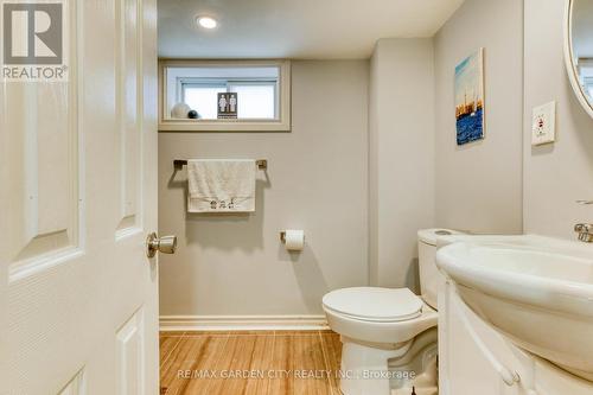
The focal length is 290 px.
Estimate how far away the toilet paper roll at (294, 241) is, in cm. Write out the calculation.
Edge pixels: (294, 229), (294, 250)
Actual size ≈ 14.4 cm
Size in the image = 250 − 229 = 21 px
Distance = focal length × actual size / size in the image = 290 × 14.4 / 21 = 198.9 cm
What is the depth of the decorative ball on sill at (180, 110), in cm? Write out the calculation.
Edge pixels: (170, 110), (189, 110)
Actual size ≈ 13.8 cm
Size in the image = 189 − 170 = 19 px
Distance = focal length × actual size / size in the image = 290 × 13.8 / 19 = 210.6 cm
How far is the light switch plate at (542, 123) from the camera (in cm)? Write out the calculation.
Edge pixels: (544, 103), (544, 144)
Actual size ≈ 14.1 cm
Size in the image = 144 − 103 = 41 px
Distance = focal length × actual size / size in the image = 290 × 14.1 / 41 = 99.7 cm
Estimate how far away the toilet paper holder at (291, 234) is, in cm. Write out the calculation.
Edge pixels: (279, 237), (304, 234)
Actual size ≈ 17.5 cm
Size in the image = √((304 − 279)² + (237 − 234)²) = 25 px
Distance = focal length × actual size / size in the image = 290 × 17.5 / 25 = 203.0 cm
